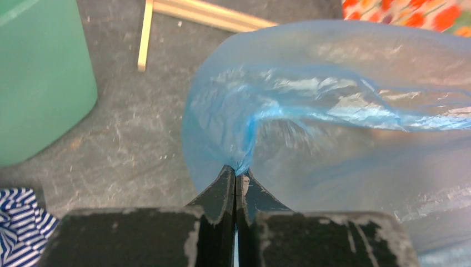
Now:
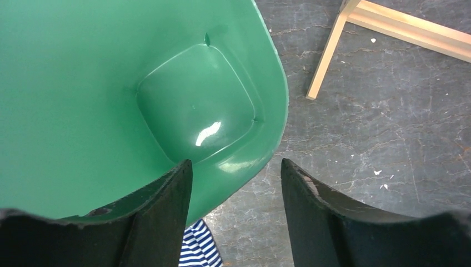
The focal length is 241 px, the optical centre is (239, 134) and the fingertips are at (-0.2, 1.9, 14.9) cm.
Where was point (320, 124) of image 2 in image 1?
[158, 90]
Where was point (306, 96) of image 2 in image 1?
[137, 69]
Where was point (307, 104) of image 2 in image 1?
[141, 76]
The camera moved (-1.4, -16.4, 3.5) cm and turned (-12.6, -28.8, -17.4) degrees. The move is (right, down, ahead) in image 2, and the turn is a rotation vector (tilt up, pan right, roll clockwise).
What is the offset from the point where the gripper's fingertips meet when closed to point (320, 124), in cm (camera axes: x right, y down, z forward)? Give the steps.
In image 1: (158, 90)
Lens distortion: small
With the camera's turn undone = (158, 90) rotated by (12.6, 28.8, 17.4) degrees = (306, 29)
Parallax in y = 29 − 124 = -95 px
Pixels from centre = 29 − 134 = -105 px
Depth = (focal length × move down − pixels from centre × move ahead) ÷ parallax = (241 × (-16.4) − (-105) × 3.5) ÷ (-95) = (-3952.4 − (-367.5)) ÷ (-95) = -3584.9 ÷ (-95) = 37.7 cm
Right of the camera = (x − centre x) × depth ÷ focal length = (320 − 239) × 37.7 ÷ 241 = 12.7 cm
Down from the camera = (y − centre y) × depth ÷ focal length = (124 − 134) × 37.7 ÷ 241 = -1.6 cm
From the fingertips = (right, down, depth) − fingertips = (12.7, -1.6, 37.7) − (-0.2, 1.9, 14.9) = (12.9, -3.5, 22.8) cm
Between the fingers? no
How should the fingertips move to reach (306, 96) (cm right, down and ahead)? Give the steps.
In image 1: (137, 69)
Lens distortion: small
With the camera's turn undone = (137, 69) rotated by (12.6, 28.8, 17.4) degrees = (292, 2)
Parallax in y = 2 − 96 = -94 px
Pixels from centre = 2 − 134 = -132 px
Depth = (focal length × move down − pixels from centre × move ahead) ÷ parallax = (241 × (-16.4) − (-132) × 3.5) ÷ (-94) = (-3952.4 − (-462)) ÷ (-94) = -3490.4 ÷ (-94) = 37.1 cm
Right of the camera = (x − centre x) × depth ÷ focal length = (306 − 239) × 37.1 ÷ 241 = 10.3 cm
Down from the camera = (y − centre y) × depth ÷ focal length = (96 − 134) × 37.1 ÷ 241 = -5.8 cm
From the fingertips = (right, down, depth) − fingertips = (10.3, -5.8, 37.1) − (-0.2, 1.9, 14.9) = (10.5, -7.7, 22.2) cm
Between the fingers? no
